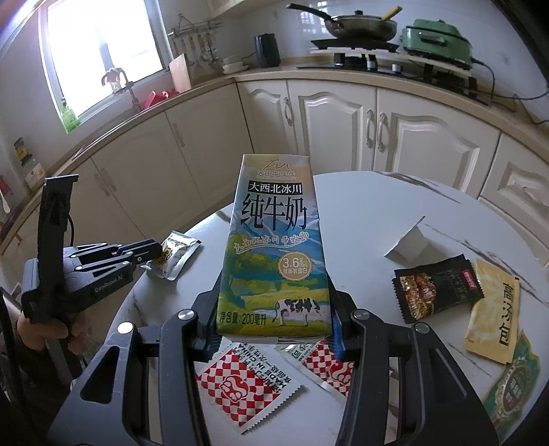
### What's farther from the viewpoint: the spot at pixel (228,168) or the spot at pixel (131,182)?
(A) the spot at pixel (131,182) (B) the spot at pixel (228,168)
B

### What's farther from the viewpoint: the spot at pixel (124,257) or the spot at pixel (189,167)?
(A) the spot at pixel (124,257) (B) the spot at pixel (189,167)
B

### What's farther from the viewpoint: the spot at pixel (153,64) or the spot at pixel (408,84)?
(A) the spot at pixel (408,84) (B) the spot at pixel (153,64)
B

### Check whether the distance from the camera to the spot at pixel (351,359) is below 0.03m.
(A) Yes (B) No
B

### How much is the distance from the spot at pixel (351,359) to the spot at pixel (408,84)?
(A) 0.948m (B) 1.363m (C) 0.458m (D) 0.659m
D

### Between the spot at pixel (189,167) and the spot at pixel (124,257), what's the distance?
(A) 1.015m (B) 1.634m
A

